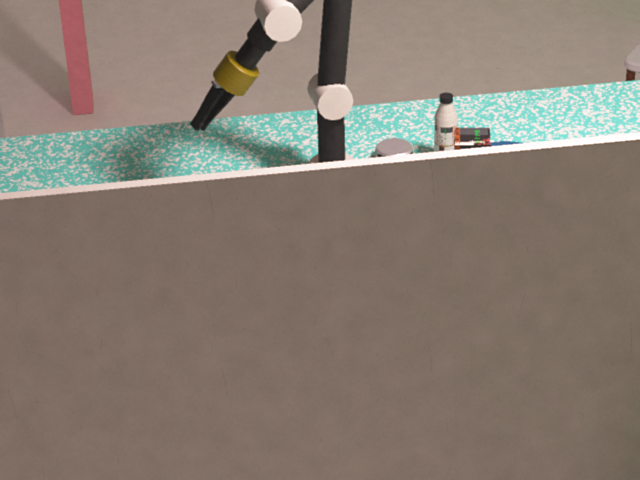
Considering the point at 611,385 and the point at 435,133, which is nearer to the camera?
the point at 611,385

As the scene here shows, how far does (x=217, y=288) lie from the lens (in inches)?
101.61

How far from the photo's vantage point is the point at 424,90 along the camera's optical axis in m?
5.738

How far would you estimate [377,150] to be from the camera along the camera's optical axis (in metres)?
3.434

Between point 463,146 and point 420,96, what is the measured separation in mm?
2574

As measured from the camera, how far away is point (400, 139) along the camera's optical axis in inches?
136.60

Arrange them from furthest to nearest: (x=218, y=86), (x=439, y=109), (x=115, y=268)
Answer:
1. (x=439, y=109)
2. (x=218, y=86)
3. (x=115, y=268)

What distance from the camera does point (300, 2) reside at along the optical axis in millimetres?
3110

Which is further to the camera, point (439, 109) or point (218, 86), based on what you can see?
point (439, 109)

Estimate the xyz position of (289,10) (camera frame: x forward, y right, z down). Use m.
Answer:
(3.084, -0.060, -0.454)

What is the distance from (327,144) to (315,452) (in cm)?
80.1

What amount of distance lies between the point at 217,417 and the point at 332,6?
0.931 metres

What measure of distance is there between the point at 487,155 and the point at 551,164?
0.365 feet

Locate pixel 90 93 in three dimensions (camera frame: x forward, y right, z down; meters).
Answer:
(5.611, -0.826, -0.527)

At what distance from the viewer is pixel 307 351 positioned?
2.675 m

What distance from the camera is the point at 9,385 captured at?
2625 millimetres

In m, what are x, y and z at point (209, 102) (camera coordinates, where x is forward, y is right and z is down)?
(3.207, -0.227, -0.283)

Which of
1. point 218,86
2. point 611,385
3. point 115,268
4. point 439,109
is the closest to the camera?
point 115,268

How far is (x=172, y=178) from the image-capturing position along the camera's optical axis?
247.7cm

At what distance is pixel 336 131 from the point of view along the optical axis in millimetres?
3325

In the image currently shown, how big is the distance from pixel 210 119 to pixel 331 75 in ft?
0.881

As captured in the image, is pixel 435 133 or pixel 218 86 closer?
pixel 218 86

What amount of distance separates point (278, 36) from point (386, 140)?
1.529 ft
